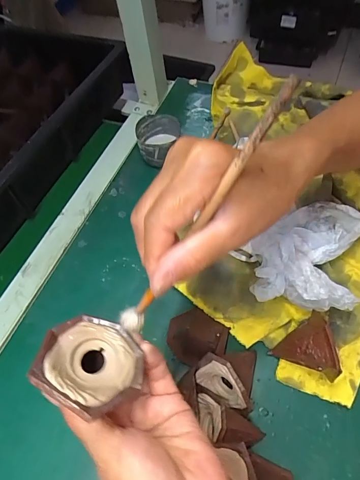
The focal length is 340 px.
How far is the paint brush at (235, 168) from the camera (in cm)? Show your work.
Edges: (289, 78), (126, 330)
Real size across the line of sight ≈ 16.7 cm
Size in the image = sqrt((289 - 126)^2 + (330 - 78)^2) = 300 px
Distance from the camera = focal length * real size / size in the image = 340 * 16.7 / 300 = 18.9 cm
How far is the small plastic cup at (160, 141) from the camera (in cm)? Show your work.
Edges: (157, 114), (157, 168)
Real size across the line of sight ≈ 8.3 cm
Size in the image = 168 - 114 = 54 px
Distance from the camera = focal length * real size / size in the image = 340 * 8.3 / 54 = 52.3 cm
